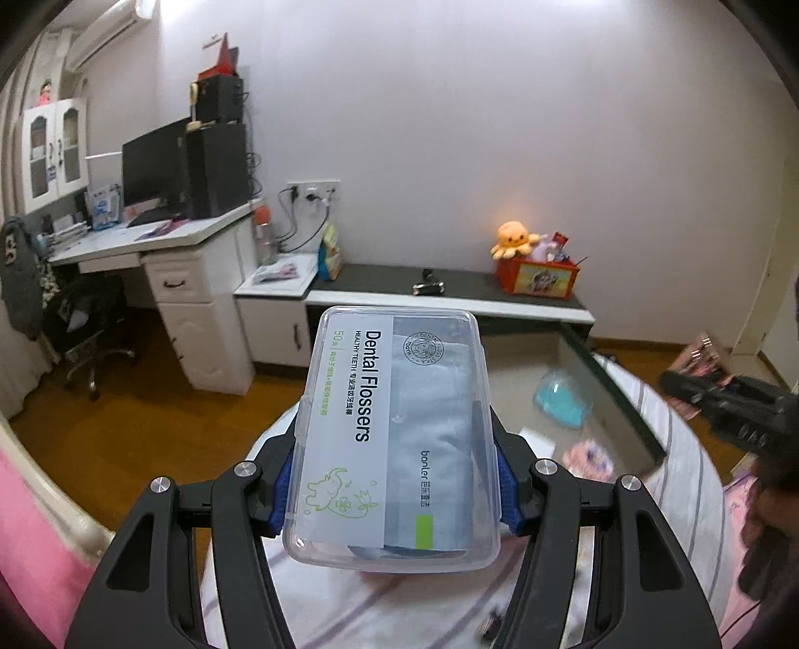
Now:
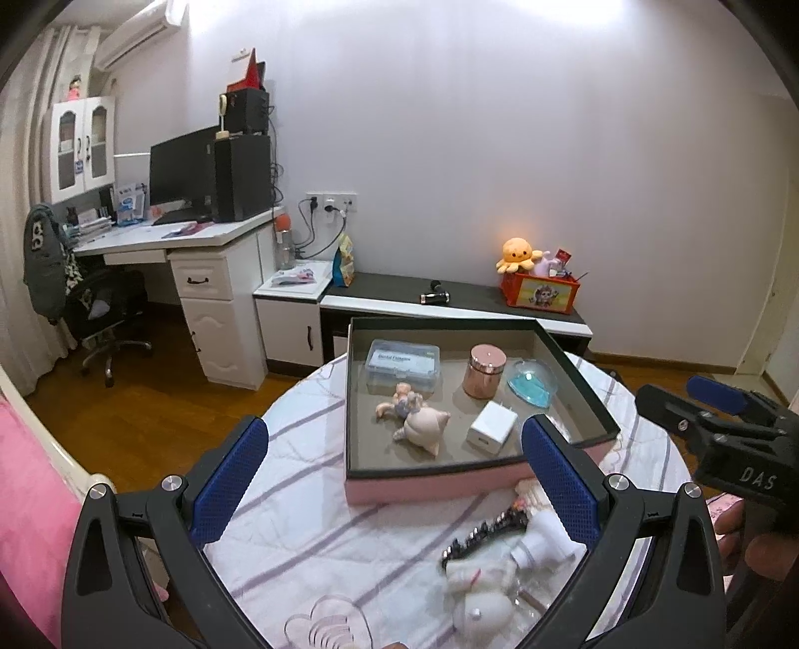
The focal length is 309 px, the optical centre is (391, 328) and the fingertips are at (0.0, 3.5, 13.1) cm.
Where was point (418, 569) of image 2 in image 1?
[456, 643]
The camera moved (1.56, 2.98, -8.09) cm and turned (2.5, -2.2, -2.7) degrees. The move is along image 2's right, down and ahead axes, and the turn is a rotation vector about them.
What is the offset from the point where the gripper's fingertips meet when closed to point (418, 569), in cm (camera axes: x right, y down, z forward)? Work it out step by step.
Same point in image 1: (456, 643)
Lens distortion: too large to triangulate
Depth ≈ 19.0 cm
Right of the camera ≈ 2.2 cm
Down from the camera ≈ 19.2 cm
Offset = (right, down, depth) - fingertips = (2.2, 19.2, 19.0) - (0.0, 3.5, 13.1) = (2.2, 15.7, 5.9) cm
Between the fingers? no
